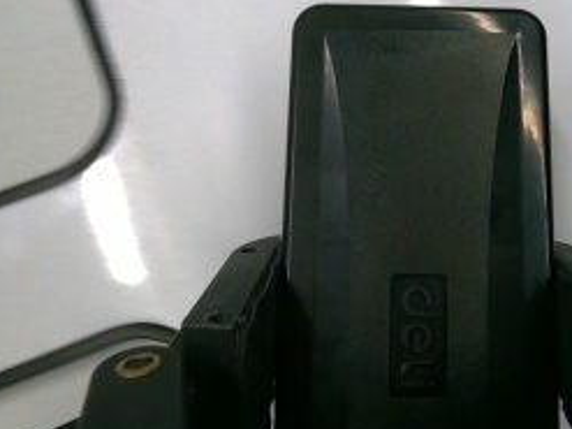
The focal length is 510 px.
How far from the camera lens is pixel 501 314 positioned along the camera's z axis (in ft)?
0.234

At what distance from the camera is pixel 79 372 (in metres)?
0.118

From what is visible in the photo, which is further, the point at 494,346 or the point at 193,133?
the point at 193,133

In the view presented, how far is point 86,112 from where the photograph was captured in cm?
13.2

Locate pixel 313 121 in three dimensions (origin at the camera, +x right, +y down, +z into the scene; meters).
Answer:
(0.005, -0.015, 0.083)

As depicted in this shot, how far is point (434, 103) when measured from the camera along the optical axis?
80 mm

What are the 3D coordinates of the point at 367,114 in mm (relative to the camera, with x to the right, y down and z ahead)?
(13, -16, 81)

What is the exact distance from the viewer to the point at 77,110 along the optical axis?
0.132 m

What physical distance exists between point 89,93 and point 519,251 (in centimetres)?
10.9

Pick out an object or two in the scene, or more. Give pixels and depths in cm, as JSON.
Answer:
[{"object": "black rectangular plastic block", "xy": [413, 246], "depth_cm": 7.5}]

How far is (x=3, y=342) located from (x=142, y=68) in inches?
2.78

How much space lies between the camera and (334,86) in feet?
0.274

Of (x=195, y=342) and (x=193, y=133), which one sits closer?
(x=195, y=342)

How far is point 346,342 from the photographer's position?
0.242 feet

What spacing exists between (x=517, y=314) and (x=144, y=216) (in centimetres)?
8.6

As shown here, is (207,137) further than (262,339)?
Yes

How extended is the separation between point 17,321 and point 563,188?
0.131 meters

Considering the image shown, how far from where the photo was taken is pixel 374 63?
8.3 cm
